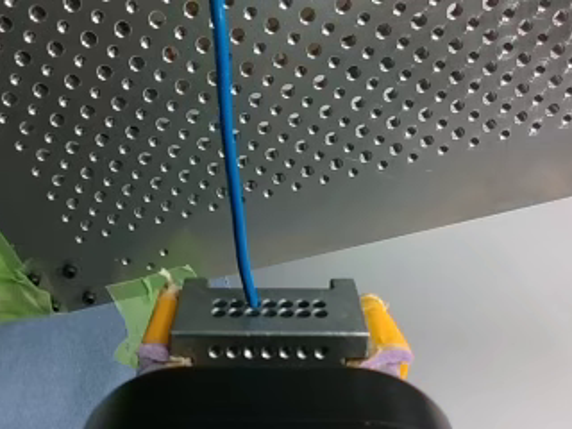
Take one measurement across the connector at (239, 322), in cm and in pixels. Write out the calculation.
True span ≈ 4.0 cm
Edge pixels: (172, 322), (365, 322)
Span in pixels = 365 − 172 = 193 px
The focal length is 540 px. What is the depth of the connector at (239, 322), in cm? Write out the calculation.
Distance from the camera = focal length × true span / span in pixels = 540 × 4.0 / 193 = 11.2 cm
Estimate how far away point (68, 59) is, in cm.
30.7
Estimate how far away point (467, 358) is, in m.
0.524
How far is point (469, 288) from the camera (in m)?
0.453
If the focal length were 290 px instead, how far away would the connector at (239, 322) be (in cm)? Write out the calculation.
Distance from the camera = focal length × true span / span in pixels = 290 × 4.0 / 193 = 6.0 cm
